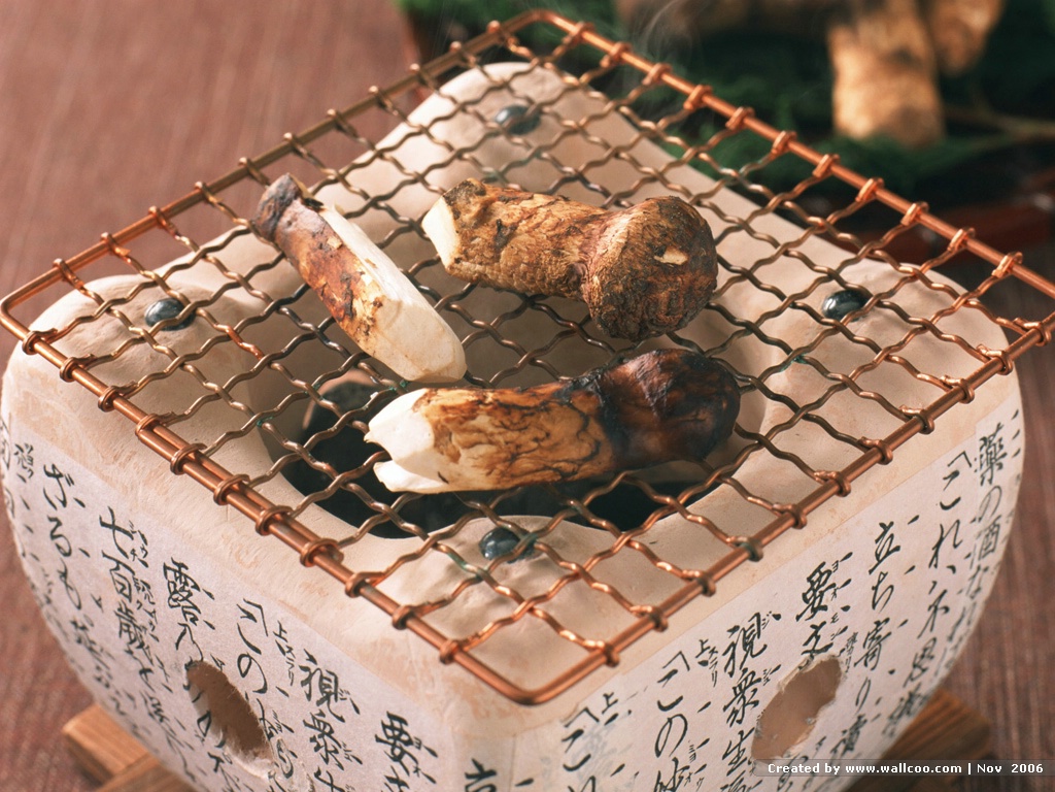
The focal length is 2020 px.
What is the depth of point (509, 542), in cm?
42.4
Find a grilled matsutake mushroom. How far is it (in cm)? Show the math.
Pixel: (556, 425)
Edges: (369, 440), (737, 399)
Apparent size = sqrt((737 - 369)^2 + (440 - 399)^2) = 370 px
Actual size ≈ 7.9 cm
Depth = focal length * actual size / apparent size = 2020 * 7.9 / 370 = 43.1 cm
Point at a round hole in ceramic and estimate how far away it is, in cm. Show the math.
Pixel: (229, 716)
Edges: (192, 663), (267, 771)
Apparent size = sqrt((267 - 192)^2 + (771 - 663)^2) = 131 px
Actual size ≈ 3.2 cm
Depth = focal length * actual size / apparent size = 2020 * 3.2 / 131 = 49.3 cm
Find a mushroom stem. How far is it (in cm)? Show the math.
Pixel: (360, 285)
Edges: (267, 190), (452, 381)
Apparent size = sqrt((452 - 267)^2 + (381 - 190)^2) = 266 px
Actual size ≈ 6.1 cm
Depth = focal length * actual size / apparent size = 2020 * 6.1 / 266 = 46.3 cm
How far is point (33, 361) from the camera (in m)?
0.47
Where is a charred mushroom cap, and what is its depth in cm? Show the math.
Pixel: (667, 405)
Edges: (602, 416), (739, 399)
Apparent size = sqrt((739 - 602)^2 + (416 - 399)^2) = 138 px
Actual size ≈ 3.0 cm
Depth = focal length * actual size / apparent size = 2020 * 3.0 / 138 = 43.9 cm
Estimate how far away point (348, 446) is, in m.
0.54
